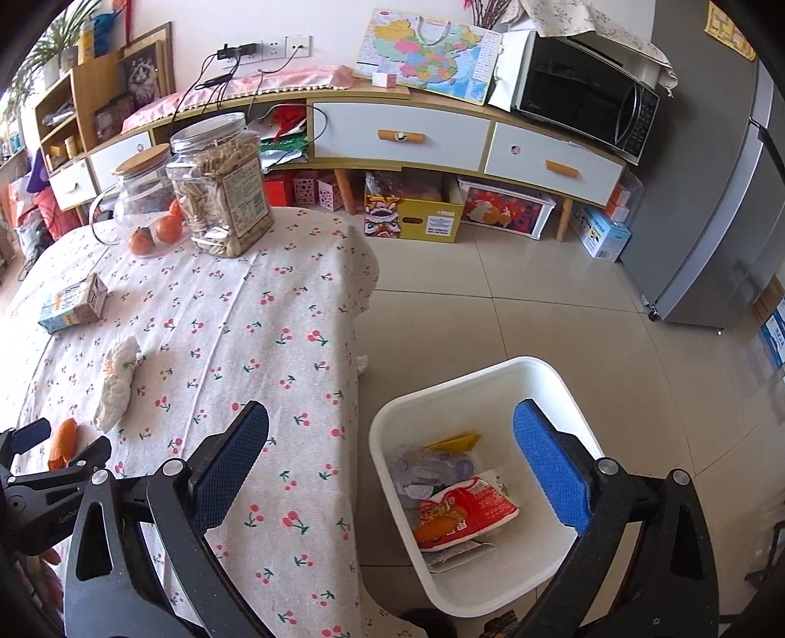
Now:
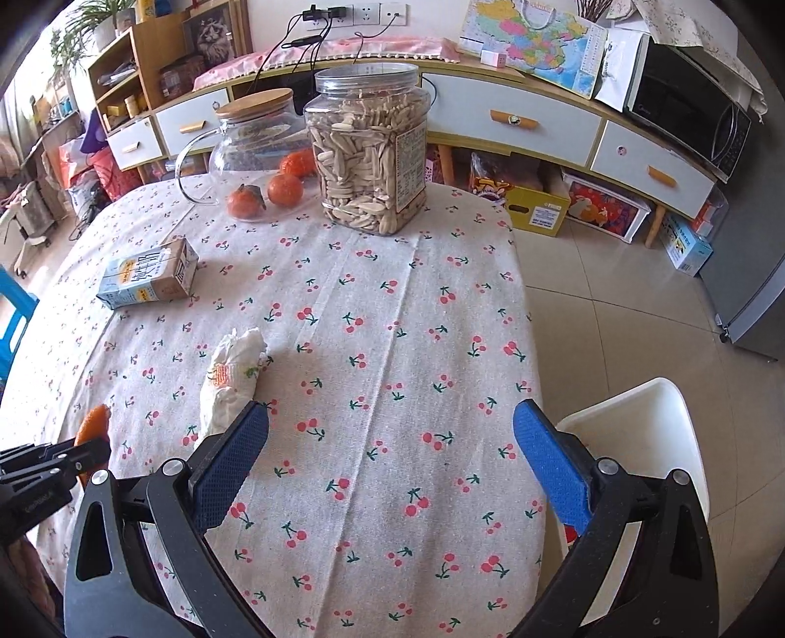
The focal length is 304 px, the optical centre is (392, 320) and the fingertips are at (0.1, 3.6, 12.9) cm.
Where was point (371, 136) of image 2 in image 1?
[204, 181]
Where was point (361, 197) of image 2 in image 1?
[213, 229]
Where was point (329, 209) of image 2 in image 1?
[195, 242]
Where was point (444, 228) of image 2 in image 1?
[280, 245]
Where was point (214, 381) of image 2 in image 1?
[105, 372]
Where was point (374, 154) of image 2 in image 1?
[212, 194]
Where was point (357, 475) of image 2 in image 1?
[186, 435]
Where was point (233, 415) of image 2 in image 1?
[115, 394]
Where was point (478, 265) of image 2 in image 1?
[300, 272]
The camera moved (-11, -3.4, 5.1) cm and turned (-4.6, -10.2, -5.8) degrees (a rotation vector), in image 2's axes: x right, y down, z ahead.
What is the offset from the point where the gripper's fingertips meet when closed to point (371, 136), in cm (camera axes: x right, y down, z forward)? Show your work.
Match in image 1: (204, 181)
Lens distortion: too large to triangulate
Depth by eye ≈ 20.1 cm
Right of the camera ≈ -1.6 cm
Down from the camera ≈ -14.1 cm
Offset = (right, down, depth) - fingertips = (-1.6, -14.1, 20.1) - (0.1, 3.6, 12.9) = (-1.7, -17.7, 7.2) cm
Between the fingers? no
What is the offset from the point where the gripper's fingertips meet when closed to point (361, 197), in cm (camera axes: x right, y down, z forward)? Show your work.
Match in image 1: (213, 229)
Lens distortion: too large to triangulate
Depth by eye ≈ 25.9 cm
Right of the camera ≈ -2.8 cm
Down from the camera ≈ -11.1 cm
Offset = (right, down, depth) - fingertips = (-2.8, -11.1, 25.9) - (0.1, 3.6, 12.9) = (-2.9, -14.7, 13.0) cm
Between the fingers? no
